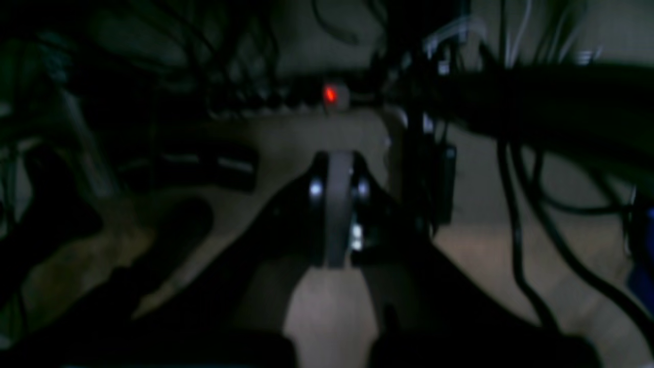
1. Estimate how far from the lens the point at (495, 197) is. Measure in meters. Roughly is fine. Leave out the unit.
0.30
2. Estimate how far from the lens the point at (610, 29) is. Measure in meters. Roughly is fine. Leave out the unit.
0.24
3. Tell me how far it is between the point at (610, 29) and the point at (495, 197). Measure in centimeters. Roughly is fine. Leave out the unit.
18
